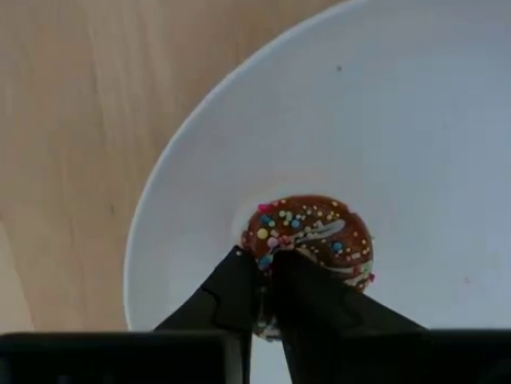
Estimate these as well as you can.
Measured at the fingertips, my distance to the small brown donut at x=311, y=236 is 1.8 centimeters.
